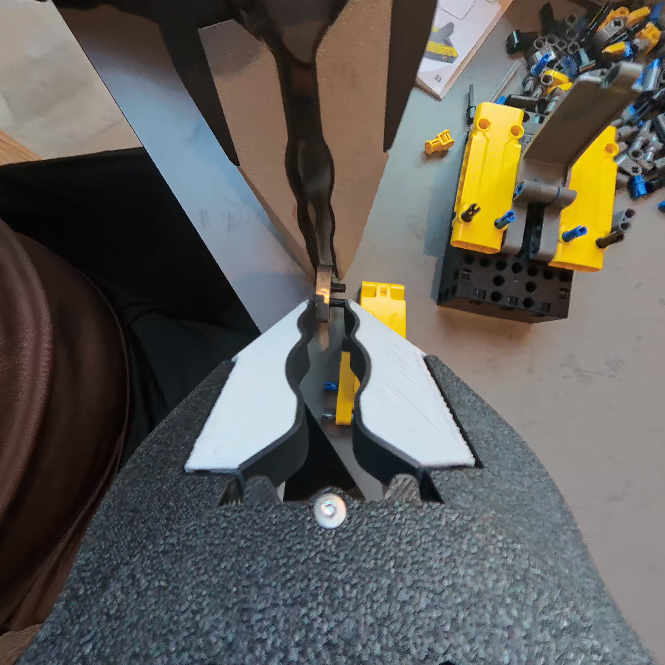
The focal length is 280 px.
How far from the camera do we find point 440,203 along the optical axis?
0.549 ft

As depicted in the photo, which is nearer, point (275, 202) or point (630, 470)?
point (275, 202)

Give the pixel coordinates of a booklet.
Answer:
(453, 46)

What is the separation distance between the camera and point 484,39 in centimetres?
17.6

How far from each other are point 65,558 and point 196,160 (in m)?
0.300

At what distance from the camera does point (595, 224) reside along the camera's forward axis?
13.3 cm

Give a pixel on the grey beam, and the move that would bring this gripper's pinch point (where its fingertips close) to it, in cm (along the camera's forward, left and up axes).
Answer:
[324,291], offset (-0.5, 0.4, 0.8)

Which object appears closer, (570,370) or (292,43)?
(292,43)

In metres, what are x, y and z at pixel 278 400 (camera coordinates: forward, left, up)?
(0.079, 0.015, -0.019)

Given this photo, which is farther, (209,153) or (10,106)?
(10,106)

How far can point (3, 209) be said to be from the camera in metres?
0.272

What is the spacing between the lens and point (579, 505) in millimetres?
152

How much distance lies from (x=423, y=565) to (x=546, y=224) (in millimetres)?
152

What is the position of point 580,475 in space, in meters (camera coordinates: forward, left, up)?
(0.153, -0.136, -0.078)

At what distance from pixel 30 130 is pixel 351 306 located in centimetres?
137.7

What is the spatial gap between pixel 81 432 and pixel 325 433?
7.07 inches

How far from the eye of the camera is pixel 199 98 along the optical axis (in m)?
0.105

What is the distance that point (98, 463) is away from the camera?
0.212 m

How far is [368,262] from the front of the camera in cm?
16.3

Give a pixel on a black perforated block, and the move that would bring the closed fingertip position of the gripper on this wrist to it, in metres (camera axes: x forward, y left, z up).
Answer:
[504,287], offset (-0.015, -0.085, 0.008)
